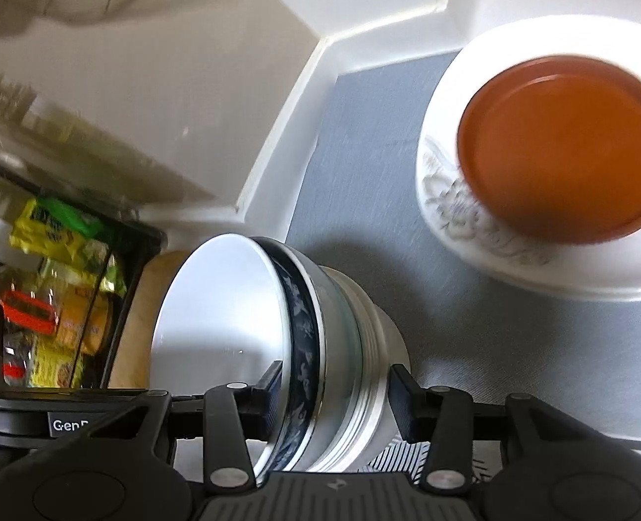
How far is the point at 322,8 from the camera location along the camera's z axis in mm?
313

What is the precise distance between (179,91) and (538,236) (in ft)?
0.918

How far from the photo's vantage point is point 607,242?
0.495 ft

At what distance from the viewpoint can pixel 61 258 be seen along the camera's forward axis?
0.441m

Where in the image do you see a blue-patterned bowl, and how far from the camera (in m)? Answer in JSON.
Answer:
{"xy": [302, 342], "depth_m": 0.122}

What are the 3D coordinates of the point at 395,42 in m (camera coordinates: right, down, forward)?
(0.071, -0.218, 0.316)

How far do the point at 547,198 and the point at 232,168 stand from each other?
0.251m

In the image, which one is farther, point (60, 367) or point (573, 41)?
point (60, 367)

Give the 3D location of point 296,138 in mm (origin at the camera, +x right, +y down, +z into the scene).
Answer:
(-24, -118, 344)

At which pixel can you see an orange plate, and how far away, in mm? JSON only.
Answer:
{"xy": [570, 149], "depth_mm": 183}

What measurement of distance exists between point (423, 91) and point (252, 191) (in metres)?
0.174

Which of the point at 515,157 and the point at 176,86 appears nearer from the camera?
the point at 515,157

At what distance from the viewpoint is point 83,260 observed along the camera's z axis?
0.469 metres

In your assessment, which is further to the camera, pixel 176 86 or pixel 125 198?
pixel 125 198

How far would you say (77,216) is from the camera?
44.6 cm

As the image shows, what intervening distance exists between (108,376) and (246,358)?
1.431 feet

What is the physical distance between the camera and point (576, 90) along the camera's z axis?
7.28 inches

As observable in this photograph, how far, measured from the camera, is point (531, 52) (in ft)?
0.686

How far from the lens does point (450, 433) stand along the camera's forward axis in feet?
0.228
